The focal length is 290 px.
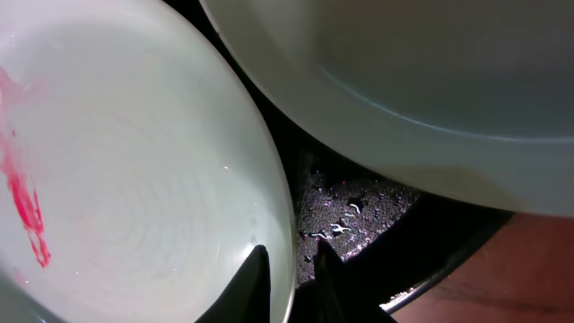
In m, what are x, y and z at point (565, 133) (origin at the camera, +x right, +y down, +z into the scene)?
(0.083, -0.008, 0.085)

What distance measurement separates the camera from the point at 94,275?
0.473 feet

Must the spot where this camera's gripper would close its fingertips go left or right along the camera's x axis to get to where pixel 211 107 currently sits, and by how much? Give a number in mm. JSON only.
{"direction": "left", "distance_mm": 28}

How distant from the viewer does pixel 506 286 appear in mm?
115

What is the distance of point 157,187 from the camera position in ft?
0.406

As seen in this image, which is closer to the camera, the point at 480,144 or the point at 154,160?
the point at 480,144

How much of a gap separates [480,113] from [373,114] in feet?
0.107

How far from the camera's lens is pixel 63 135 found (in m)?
0.129

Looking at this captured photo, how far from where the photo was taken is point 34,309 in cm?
15.3

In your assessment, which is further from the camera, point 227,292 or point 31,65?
point 31,65

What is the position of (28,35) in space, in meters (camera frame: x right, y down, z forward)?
(-0.107, -0.052, 0.120)

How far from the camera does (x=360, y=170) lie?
0.108 metres

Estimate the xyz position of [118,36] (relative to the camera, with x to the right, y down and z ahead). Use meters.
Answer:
(-0.065, -0.049, 0.113)

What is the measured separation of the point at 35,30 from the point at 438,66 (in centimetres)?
15.5

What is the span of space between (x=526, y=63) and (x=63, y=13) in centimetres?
16.5

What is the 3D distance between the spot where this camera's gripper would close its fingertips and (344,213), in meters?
0.033

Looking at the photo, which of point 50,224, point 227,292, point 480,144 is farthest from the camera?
point 50,224

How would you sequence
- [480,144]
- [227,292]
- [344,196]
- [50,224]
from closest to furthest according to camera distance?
[227,292] < [480,144] < [344,196] < [50,224]

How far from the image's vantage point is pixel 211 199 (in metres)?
0.119

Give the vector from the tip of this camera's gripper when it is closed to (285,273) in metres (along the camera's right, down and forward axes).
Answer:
(0.001, 0.010, 0.020)

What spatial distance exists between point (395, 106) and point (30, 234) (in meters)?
0.182

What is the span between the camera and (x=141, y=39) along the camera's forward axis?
11.2 cm

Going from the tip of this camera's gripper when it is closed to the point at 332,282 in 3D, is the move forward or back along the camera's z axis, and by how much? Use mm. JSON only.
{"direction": "back", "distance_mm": 29}

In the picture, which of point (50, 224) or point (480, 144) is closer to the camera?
point (480, 144)

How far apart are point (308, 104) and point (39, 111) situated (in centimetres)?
12.2

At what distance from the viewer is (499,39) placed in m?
0.085
